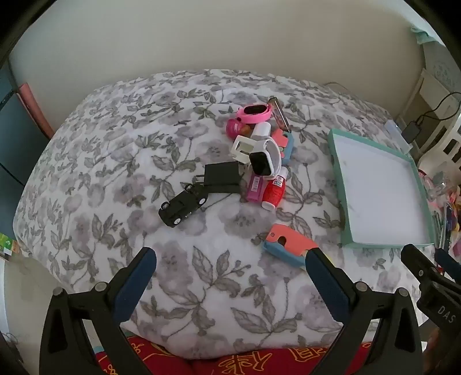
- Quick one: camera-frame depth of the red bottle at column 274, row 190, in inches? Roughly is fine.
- 10 inches.
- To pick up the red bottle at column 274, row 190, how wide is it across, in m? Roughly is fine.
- 0.03 metres.
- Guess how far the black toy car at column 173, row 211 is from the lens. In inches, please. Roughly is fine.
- 9 inches.
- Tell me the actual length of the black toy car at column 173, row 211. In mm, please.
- 73 millimetres.
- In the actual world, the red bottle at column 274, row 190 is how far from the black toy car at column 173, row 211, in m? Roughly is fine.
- 0.14 metres.
